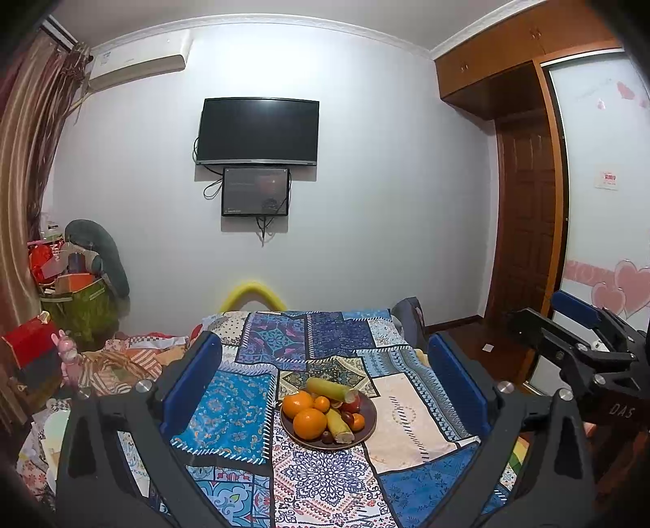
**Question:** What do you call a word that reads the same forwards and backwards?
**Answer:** A palindrome

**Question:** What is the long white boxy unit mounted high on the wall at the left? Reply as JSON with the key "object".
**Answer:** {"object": "air conditioner"}

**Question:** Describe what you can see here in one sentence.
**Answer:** Black and blue gripper arms surround a table with a patchwork cloth and a plate of fruit, in a white-walled room with a wall-mounted screen and an air conditioner.

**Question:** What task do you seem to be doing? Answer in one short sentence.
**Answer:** I seem to be getting ready to handle the food on the table, though nothing is clearly being held yet.

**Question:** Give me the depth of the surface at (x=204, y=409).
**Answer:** Close to 39.7 centimeters.

